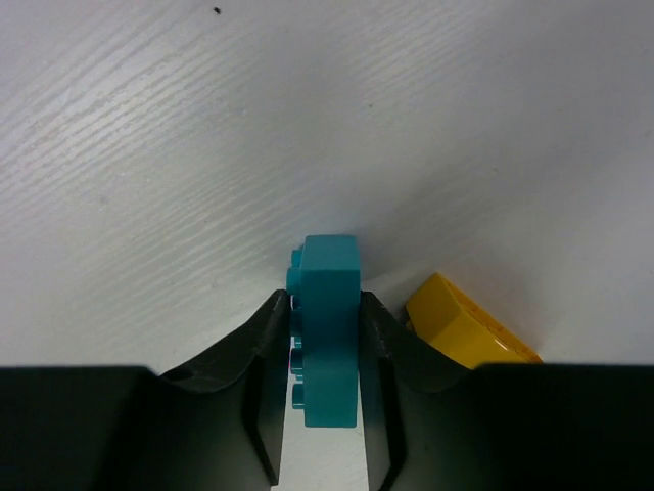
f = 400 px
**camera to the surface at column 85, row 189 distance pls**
143mm.

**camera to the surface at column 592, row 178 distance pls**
146mm.

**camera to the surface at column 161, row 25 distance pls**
126mm.

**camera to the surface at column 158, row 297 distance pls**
159mm.

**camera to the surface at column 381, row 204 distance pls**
148mm.

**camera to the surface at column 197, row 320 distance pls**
163mm.

